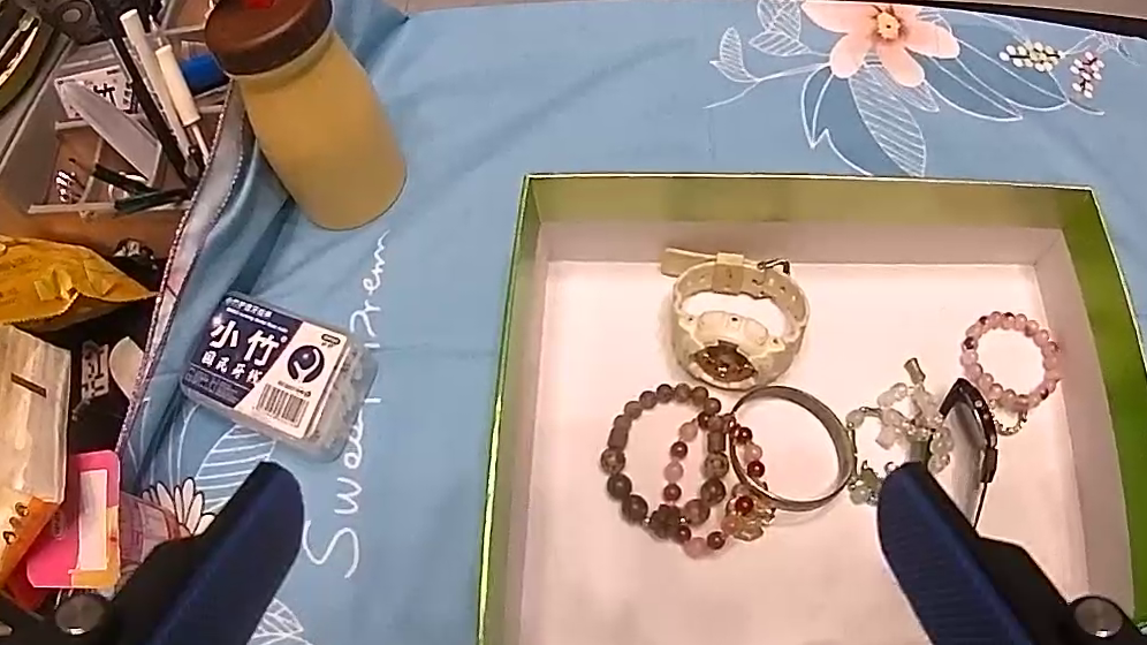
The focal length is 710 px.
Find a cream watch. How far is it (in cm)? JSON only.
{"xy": [724, 348], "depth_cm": 29.9}
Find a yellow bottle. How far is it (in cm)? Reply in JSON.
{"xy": [314, 114], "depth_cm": 32.1}
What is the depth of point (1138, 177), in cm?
36.9
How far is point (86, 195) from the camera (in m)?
0.334
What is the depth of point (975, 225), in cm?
31.2
